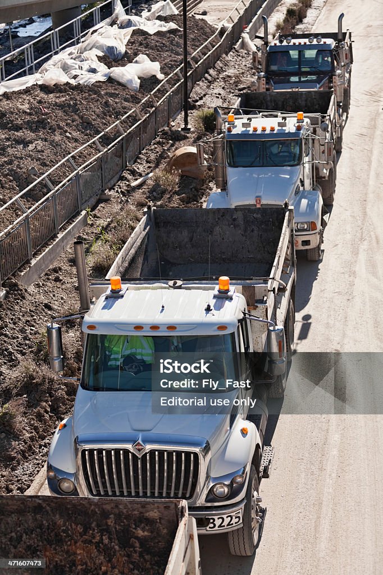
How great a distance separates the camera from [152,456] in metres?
8.06

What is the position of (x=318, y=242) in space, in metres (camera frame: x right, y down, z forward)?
(2.57, -0.91, 15.84)

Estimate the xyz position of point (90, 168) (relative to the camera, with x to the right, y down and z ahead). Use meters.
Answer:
(-2.53, -2.97, 19.47)

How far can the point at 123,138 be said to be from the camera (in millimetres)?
21984

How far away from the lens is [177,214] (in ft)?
43.0

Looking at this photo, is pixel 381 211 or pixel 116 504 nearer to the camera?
pixel 116 504

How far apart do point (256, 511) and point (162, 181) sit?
13.8m

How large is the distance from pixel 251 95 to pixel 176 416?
550 inches

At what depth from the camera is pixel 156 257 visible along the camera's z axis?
13.1 metres

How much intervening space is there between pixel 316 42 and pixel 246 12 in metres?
16.2

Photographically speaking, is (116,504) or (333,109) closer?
(116,504)

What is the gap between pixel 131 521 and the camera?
23.9ft

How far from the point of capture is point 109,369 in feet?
29.0

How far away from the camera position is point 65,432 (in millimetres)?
8750

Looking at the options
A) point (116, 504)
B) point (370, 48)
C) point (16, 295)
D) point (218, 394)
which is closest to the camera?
point (116, 504)

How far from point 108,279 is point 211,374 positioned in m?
2.51

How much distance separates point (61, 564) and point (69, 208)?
1201 centimetres

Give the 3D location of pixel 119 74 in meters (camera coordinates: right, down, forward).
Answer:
(-2.55, -7.58, 27.81)

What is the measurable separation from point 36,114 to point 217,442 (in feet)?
56.4

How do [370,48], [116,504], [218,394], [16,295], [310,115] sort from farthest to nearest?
[370,48] → [310,115] → [16,295] → [218,394] → [116,504]

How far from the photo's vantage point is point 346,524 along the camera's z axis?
9.00 metres

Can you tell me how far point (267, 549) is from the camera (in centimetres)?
877

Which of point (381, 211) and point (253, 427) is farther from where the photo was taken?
point (381, 211)
